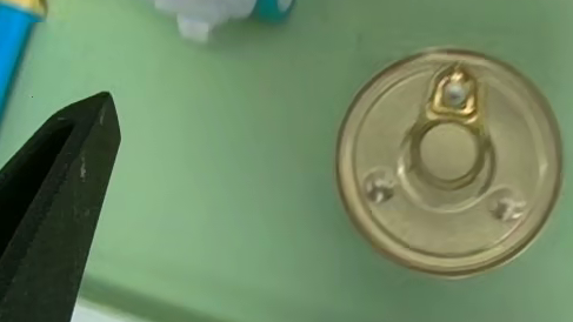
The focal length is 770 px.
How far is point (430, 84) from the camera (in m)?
0.23
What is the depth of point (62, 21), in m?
0.28
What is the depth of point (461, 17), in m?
0.25
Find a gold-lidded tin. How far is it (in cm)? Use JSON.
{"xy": [452, 152], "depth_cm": 22.4}
